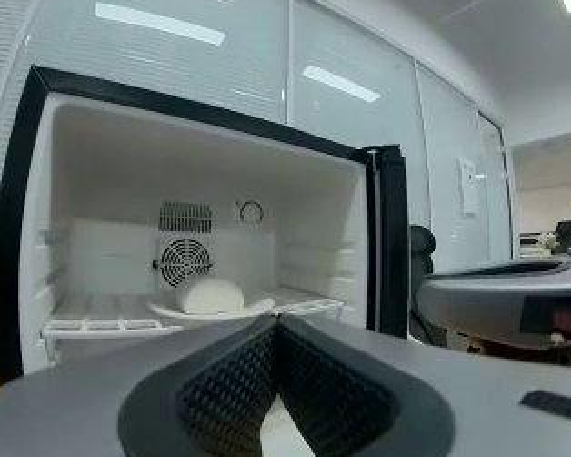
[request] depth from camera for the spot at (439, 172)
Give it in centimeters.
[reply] ~174.7 cm.
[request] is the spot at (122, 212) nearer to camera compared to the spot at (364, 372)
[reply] No.
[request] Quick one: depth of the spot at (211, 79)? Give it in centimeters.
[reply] ~91.4 cm.
